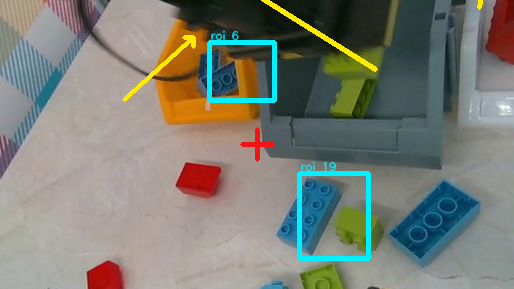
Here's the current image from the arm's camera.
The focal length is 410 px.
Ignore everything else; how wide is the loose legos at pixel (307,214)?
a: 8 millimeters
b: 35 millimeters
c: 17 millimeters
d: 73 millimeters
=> b
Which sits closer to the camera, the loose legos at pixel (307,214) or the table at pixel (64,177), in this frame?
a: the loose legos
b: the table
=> a
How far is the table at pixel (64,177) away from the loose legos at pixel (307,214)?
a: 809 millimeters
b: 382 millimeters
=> b
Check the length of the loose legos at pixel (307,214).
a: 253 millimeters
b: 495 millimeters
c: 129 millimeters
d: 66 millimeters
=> d
